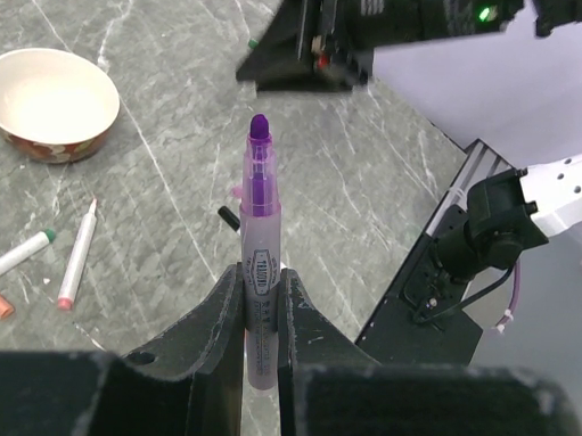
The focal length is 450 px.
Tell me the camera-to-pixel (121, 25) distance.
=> Pixel (121, 25) sits about 57 centimetres away.
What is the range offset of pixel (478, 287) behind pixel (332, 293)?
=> That's about 7 centimetres.
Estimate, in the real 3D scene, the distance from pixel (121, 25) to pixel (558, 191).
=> roughly 55 centimetres
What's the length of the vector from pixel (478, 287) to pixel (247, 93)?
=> ~39 centimetres
